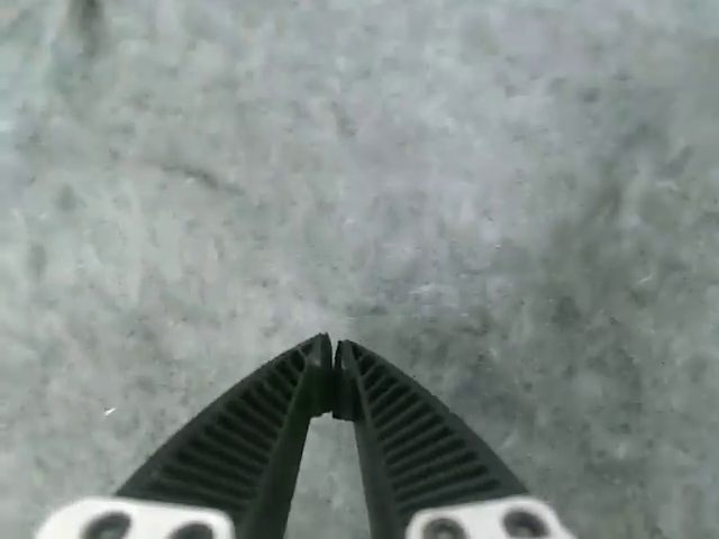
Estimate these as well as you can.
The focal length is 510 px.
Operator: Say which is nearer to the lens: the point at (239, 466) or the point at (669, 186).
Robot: The point at (239, 466)
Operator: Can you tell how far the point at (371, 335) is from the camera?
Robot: Approx. 14.2 cm
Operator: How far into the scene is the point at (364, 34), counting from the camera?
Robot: Approx. 15.3 cm
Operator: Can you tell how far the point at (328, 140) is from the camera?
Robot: Approx. 14.9 cm
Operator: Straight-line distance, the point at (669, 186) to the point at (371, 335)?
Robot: Approx. 9.5 cm
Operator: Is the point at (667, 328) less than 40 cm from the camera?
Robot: Yes
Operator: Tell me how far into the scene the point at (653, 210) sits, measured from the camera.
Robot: Approx. 14.5 cm
